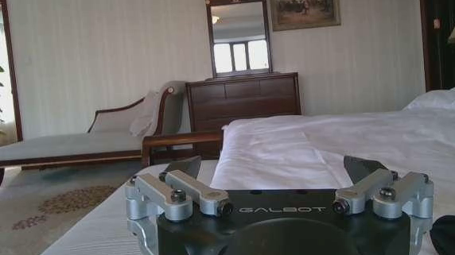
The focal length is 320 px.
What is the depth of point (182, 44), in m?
3.65
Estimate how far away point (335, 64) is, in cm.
366.9
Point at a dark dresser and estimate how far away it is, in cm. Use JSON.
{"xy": [219, 102], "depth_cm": 319.9}
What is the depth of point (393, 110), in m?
3.69
